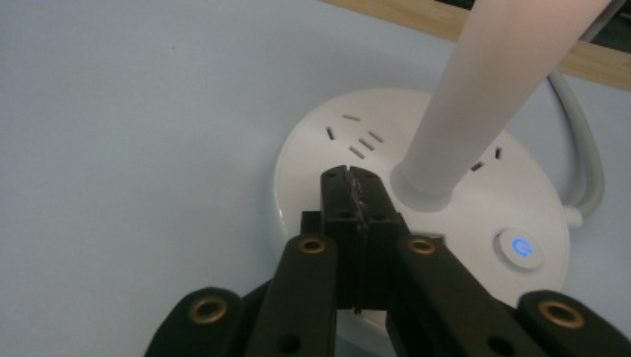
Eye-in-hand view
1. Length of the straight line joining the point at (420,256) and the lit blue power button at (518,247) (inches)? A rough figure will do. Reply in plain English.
distance from the point at (420,256) to the lit blue power button at (518,247) is roughly 3 inches
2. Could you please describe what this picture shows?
A black robotic gripper is held over a round white base with a pale upright post, resting on a light-coloured surface.
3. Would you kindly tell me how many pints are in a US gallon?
Eight pints
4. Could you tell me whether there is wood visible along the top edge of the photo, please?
Yes, a strip of light wood is visible there.
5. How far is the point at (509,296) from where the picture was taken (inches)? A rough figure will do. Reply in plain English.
The estimated depth of the point at (509,296) from the camera is 4 inches.
